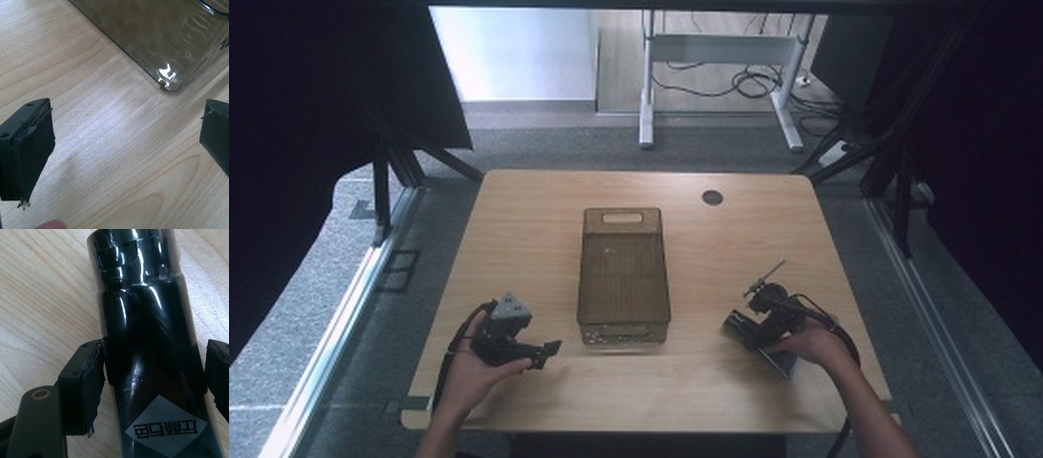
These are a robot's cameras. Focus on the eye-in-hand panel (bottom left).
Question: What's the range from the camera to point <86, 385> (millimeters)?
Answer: 73 mm

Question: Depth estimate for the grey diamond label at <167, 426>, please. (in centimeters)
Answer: 7.7 cm

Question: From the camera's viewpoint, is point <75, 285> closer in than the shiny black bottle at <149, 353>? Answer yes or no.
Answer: no

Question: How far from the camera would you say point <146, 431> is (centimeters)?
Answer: 7.9 cm

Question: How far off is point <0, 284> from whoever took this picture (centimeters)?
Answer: 12.5 cm

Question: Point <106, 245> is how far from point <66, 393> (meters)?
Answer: 0.054 m

